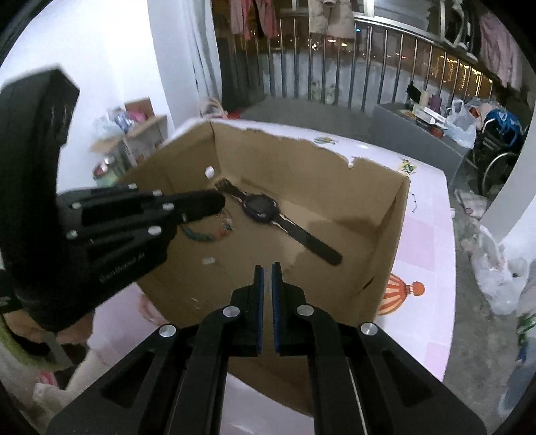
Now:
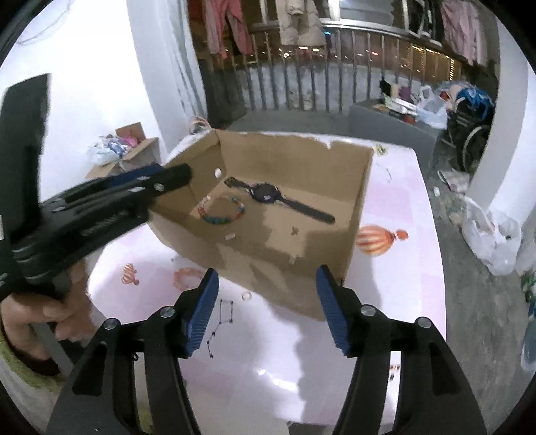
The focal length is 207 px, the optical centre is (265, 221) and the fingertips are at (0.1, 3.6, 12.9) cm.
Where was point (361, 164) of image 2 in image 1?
[390, 195]
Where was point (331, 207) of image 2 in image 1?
[339, 241]
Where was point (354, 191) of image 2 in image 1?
[374, 225]
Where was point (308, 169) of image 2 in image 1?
[318, 187]
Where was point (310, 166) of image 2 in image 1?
[322, 183]
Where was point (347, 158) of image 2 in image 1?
[372, 182]
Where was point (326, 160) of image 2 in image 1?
[344, 180]
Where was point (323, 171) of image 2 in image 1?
[339, 194]
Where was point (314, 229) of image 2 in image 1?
[314, 269]
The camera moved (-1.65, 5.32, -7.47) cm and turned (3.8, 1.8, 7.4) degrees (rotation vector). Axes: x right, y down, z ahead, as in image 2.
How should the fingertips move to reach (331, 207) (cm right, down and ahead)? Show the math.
Same point in image 1: (339, 241)
Lens distortion: small
Corrected for the turn = (339, 241) rotated by (-3.8, -1.8, -7.4) degrees = (335, 245)
Parallax in y = 245 - 207 = 38 px
Pixels from centre = 245 - 221 = 24 px
Depth = (focal length * move down - pixels from centre * move ahead) / parallax = (207 * 5.32 - 24 * (-7.47)) / 38 = (1101.24 - (-179.28)) / 38 = 1280.52 / 38 = 33.7 cm
Right of the camera ≈ 11.2 cm
Down from the camera ≈ -2.2 cm
From the fingertips = (right, down, depth) - fingertips = (11.2, -2.2, 33.7) - (0.1, 3.6, 12.9) = (11.1, -5.8, 20.8) cm
Between the fingers? no
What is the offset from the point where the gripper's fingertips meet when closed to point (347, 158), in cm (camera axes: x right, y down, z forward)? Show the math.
Same point in image 1: (372, 182)
Lens distortion: too large to triangulate
Depth by eye ≈ 28.5 cm
Right of the camera ≈ 12.5 cm
Down from the camera ≈ -9.6 cm
From the fingertips = (right, down, depth) - fingertips = (12.5, -9.6, 28.5) - (0.1, 3.6, 12.9) = (12.4, -13.2, 15.6) cm
Between the fingers? no
